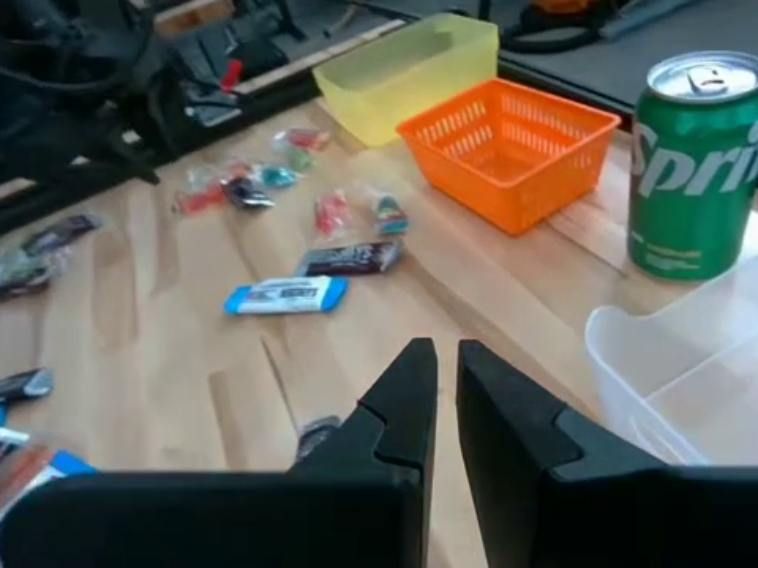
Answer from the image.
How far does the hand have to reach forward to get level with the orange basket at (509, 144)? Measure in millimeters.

Around 382 mm to go.

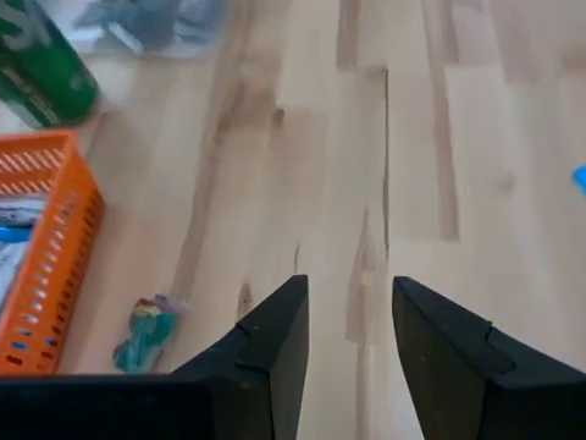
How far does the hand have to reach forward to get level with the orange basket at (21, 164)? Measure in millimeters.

Around 155 mm to go.

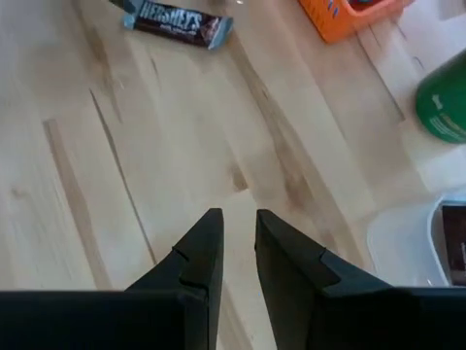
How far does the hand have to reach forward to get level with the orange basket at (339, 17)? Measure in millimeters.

Around 160 mm to go.

